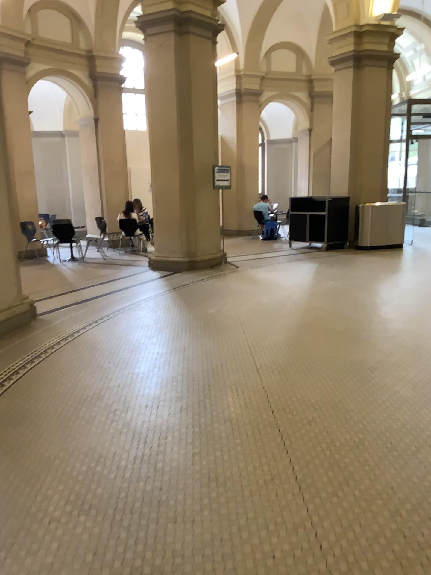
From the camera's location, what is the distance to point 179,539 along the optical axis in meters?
2.00

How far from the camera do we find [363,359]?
4.00m

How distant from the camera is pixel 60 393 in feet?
11.3

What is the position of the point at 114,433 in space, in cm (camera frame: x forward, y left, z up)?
(287, 61, -88)

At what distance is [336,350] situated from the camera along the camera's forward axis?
4.22 m

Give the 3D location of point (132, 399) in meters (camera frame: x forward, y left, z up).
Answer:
(3.32, 0.58, -0.79)

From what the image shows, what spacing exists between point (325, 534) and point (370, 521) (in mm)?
224

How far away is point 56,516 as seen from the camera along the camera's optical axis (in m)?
2.15

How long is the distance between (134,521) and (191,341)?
2.51 m

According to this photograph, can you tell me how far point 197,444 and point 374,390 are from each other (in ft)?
4.60

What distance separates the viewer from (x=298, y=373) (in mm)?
3727

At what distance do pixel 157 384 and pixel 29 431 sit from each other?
3.20ft

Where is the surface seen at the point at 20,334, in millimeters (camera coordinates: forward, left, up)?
(4863, 1989, -495)

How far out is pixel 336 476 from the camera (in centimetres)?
240

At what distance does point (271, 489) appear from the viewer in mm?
2309

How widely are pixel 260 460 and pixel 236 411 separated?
0.59 metres

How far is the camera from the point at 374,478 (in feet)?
7.81
